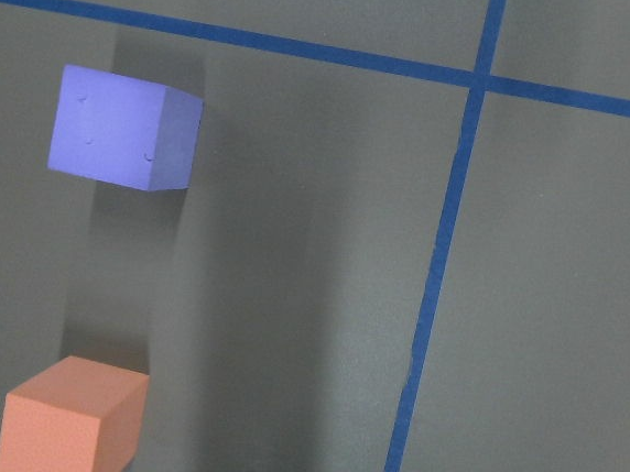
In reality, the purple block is 8.2 centimetres wide.
